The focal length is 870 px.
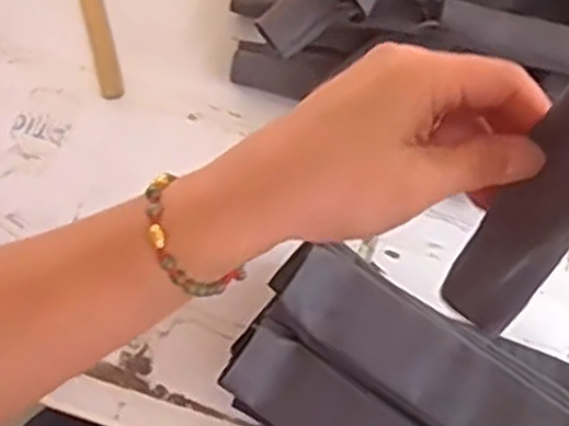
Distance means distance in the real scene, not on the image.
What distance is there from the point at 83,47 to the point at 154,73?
0.05 m

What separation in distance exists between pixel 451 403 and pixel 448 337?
0.04 m

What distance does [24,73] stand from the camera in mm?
599

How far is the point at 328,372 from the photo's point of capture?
0.49 metres

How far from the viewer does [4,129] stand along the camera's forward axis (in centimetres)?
58.7

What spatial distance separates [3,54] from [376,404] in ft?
1.13

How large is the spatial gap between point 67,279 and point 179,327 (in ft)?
0.70

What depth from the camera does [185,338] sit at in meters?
0.55

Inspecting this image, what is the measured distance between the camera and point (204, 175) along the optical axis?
33.9 centimetres

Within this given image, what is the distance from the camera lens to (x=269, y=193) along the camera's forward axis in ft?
1.06

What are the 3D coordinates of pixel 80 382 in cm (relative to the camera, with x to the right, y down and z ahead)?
(-12.0, 10.0, 53.2)

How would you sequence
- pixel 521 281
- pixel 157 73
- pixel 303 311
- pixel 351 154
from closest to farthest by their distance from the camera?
1. pixel 351 154
2. pixel 521 281
3. pixel 303 311
4. pixel 157 73

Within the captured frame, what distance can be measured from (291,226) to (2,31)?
14.42 inches

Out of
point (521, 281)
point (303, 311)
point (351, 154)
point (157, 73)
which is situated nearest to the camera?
point (351, 154)

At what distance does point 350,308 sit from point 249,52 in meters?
0.20

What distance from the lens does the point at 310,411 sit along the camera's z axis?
19.62 inches

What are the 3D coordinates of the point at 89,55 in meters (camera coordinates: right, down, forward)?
(-0.135, -0.109, 0.603)

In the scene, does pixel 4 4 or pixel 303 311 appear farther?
pixel 4 4

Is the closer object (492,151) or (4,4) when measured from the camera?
(492,151)

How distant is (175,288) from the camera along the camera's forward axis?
0.35m

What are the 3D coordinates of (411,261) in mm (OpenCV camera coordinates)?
(83, 31, 567)

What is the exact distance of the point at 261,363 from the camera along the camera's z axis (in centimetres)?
49.4

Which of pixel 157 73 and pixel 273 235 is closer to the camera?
pixel 273 235
